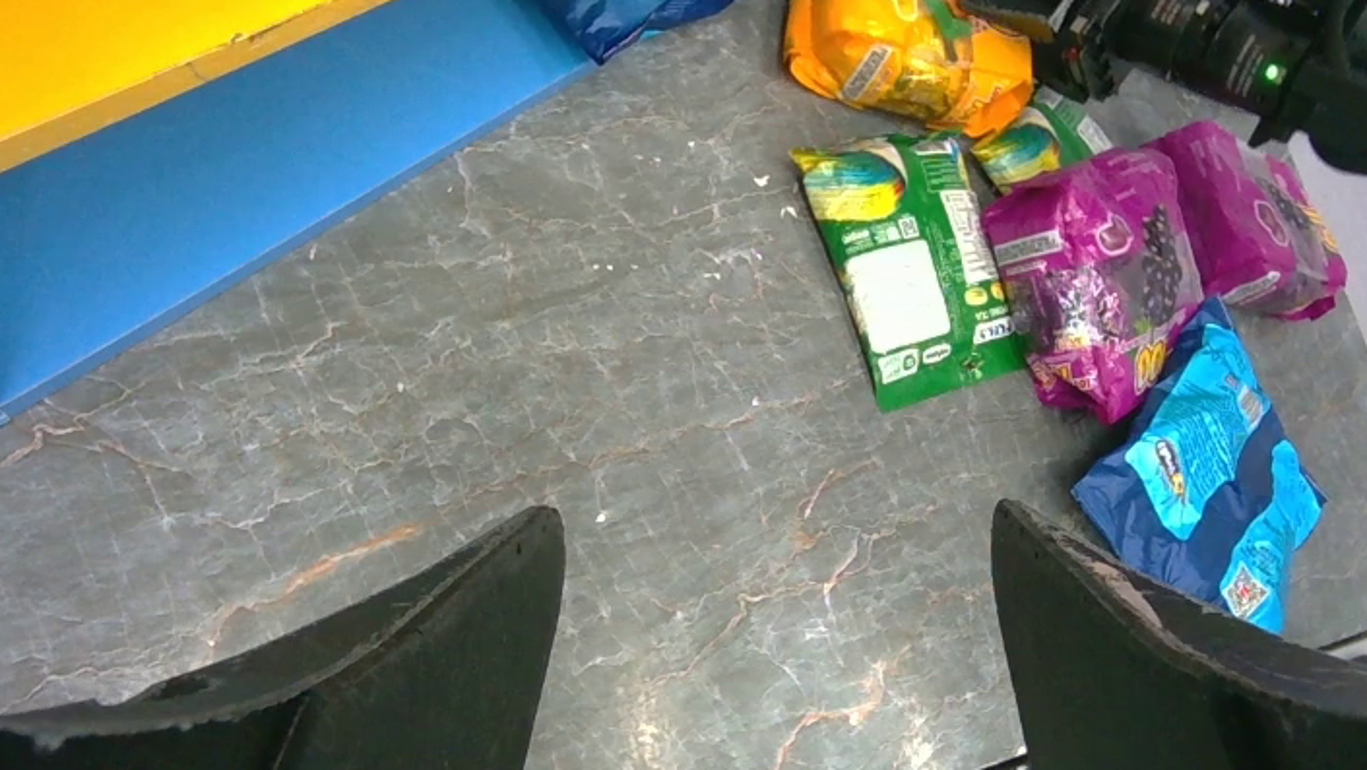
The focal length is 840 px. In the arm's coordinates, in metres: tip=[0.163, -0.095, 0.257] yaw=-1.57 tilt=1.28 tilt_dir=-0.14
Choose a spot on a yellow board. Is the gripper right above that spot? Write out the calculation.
Yellow board: at (90, 33)
Where the gripper would land: (526, 652)
Error right in the picture ≈ -0.156 m
Error up in the picture ≈ 0.143 m
Picture right, in the arm's axes = (cos(yaw), sin(yaw)) = (cos(-1.57), sin(-1.57)) = (0.001, -1.000)
Picture up, in the arm's axes = (-sin(yaw), cos(yaw)) = (1.000, 0.001)
Move = error right × picture right + error up × picture up = -0.156 × (0.001, -1.000) + 0.143 × (1.000, 0.001) = (0.143, 0.156) m
Target = tip + move = (0.163, -0.095) + (0.143, 0.156) = (0.306, 0.061) m
Distance to move = √(0.143² + 0.156²) = 0.212 m
Lined up (within 0.02 m)? 0.212 ≥ 0.02, so no
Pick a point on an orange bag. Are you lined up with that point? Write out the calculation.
Orange bag: at (889, 49)
Where the gripper would land: (526, 652)
Error right in the picture ≈ 0.165 m
Error up in the picture ≈ 0.352 m
Picture right, in the arm's axes = (cos(yaw), sin(yaw)) = (cos(-1.57), sin(-1.57)) = (0.001, -1.000)
Picture up, in the arm's axes = (-sin(yaw), cos(yaw)) = (1.000, 0.001)
Move = error right × picture right + error up × picture up = 0.165 × (0.001, -1.000) + 0.352 × (1.000, 0.001) = (0.352, -0.165) m
Target = tip + move = (0.163, -0.095) + (0.352, -0.165) = (0.515, -0.260) m
Distance to move = √(0.352² + (-0.165)²) = 0.389 m
Lined up (within 0.02 m)? 0.389 ≥ 0.02, so no
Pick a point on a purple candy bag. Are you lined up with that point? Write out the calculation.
Purple candy bag: at (1088, 237)
Where the gripper would land: (526, 652)
Error right in the picture ≈ 0.287 m
Error up in the picture ≈ 0.243 m
Picture right, in the arm's axes = (cos(yaw), sin(yaw)) = (cos(-1.57), sin(-1.57)) = (0.001, -1.000)
Picture up, in the arm's axes = (-sin(yaw), cos(yaw)) = (1.000, 0.001)
Move = error right × picture right + error up × picture up = 0.287 × (0.001, -1.000) + 0.243 × (1.000, 0.001) = (0.243, -0.287) m
Target = tip + move = (0.163, -0.095) + (0.243, -0.287) = (0.406, -0.382) m
Distance to move = √(0.243² + (-0.287)²) = 0.376 m
Lined up (within 0.02 m)? 0.376 ≥ 0.02, so no
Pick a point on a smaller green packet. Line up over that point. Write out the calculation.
Smaller green packet: at (889, 185)
Where the gripper would land: (526, 652)
Error right in the picture ≈ 0.175 m
Error up in the picture ≈ 0.272 m
Picture right, in the arm's axes = (cos(yaw), sin(yaw)) = (cos(-1.57), sin(-1.57)) = (0.001, -1.000)
Picture up, in the arm's axes = (-sin(yaw), cos(yaw)) = (1.000, 0.001)
Move = error right × picture right + error up × picture up = 0.175 × (0.001, -1.000) + 0.272 × (1.000, 0.001) = (0.272, -0.175) m
Target = tip + move = (0.163, -0.095) + (0.272, -0.175) = (0.435, -0.270) m
Distance to move = √(0.272² + (-0.175)²) = 0.323 m
Lined up before moving (within 0.02 m)? 0.323 ≥ 0.02, so no
